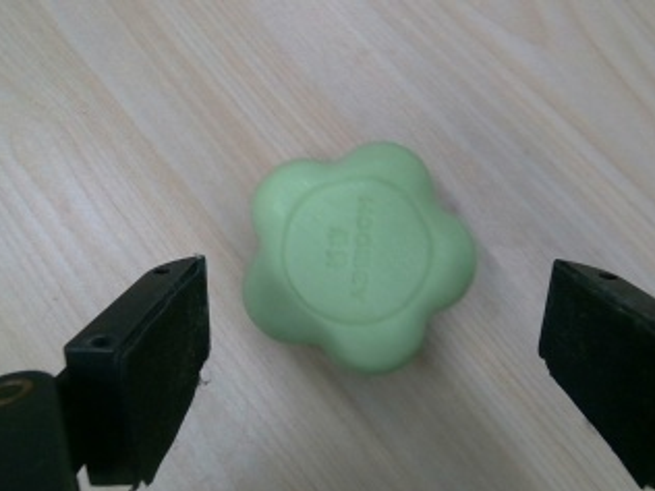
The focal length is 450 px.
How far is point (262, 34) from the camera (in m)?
0.162
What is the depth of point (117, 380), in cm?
6.3
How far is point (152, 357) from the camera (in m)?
0.071
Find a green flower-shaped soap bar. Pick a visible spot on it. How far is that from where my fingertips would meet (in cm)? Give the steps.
Where the fingertips would meet: pixel (366, 274), depth ≈ 11.2 cm
Green flower-shaped soap bar: pixel (363, 264), depth ≈ 11.6 cm
Ahead = object depth - fingertip depth = 11.6 - 11.2 = 0.4 cm
Right of the fingertips ≈ 0.0 cm
Down from the fingertips ≈ -0.2 cm
Straight-line distance = √(ahead² + right² + down²) = √(0.4² + 0.0² + (-0.2)²) = 0.4 cm
